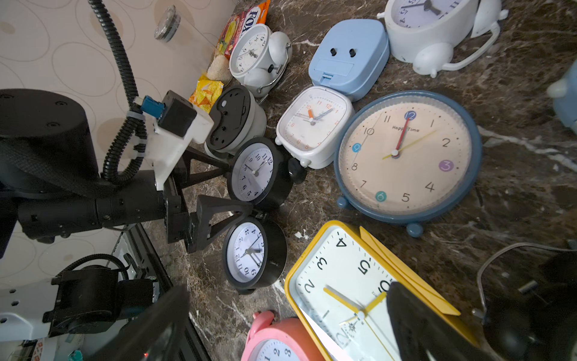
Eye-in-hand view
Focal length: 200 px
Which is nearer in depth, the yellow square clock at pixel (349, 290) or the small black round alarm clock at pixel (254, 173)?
yellow square clock
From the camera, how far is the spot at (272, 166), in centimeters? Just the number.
28.7
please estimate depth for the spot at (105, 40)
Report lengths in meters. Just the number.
0.473
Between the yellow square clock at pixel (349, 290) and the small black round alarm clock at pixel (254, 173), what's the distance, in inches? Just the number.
7.5
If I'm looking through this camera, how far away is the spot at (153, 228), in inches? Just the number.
20.2
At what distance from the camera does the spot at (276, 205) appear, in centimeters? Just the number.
29.7
